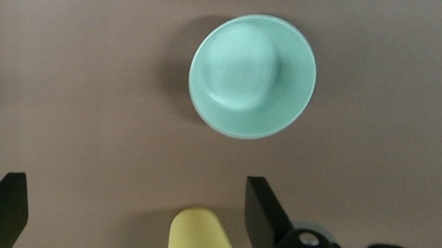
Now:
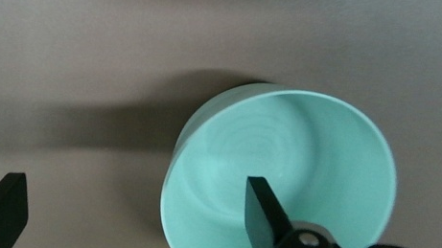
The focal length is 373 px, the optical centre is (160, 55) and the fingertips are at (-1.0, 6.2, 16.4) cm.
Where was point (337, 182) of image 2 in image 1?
[289, 82]
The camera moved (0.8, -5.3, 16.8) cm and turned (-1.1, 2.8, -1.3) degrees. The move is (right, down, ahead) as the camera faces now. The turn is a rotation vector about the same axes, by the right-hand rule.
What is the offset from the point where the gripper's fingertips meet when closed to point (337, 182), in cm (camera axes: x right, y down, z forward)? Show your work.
In image 1: (289, 82)
Lens distortion: small
Corrected for the turn = (289, 82) rotated by (1.1, -2.8, 1.3) degrees = (268, 77)
Disparity in y = 77 - 182 = -105 px
Pixels from centre = 77 - 55 = 22 px
Depth = (focal length * move down - pixels from centre * move ahead) / disparity = (373 * (-5.3) - 22 * 16.8) / (-105) = (-1976.9 - 369.6) / (-105) = -2346.5 / (-105) = 22.3 cm
Right of the camera ≈ 10.8 cm
Down from the camera ≈ 7.7 cm
Offset = (right, down, depth) - fingertips = (10.8, 7.7, 22.3) - (-1.0, 6.2, 16.4) = (11.8, 1.5, 5.9) cm
Would closing now pinch that exact spot? no
